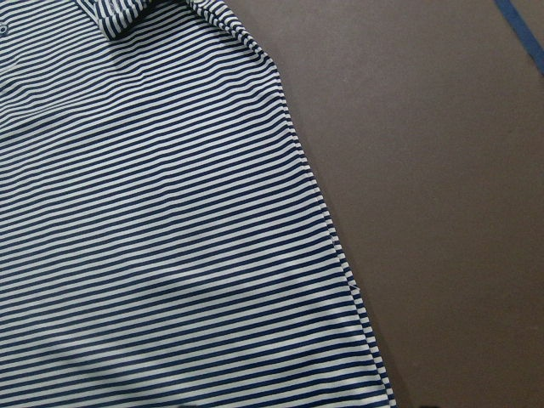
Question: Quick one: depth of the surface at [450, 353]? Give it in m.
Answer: Around 0.247 meters

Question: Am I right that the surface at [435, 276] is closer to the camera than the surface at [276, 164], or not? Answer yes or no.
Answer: Yes

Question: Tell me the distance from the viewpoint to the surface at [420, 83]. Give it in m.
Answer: Around 0.290 meters

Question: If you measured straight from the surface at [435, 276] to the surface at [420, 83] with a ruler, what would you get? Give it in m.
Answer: Around 0.140 meters

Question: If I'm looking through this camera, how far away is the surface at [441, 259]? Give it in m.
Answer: Around 0.261 meters

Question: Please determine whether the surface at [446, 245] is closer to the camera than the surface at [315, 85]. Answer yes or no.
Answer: Yes

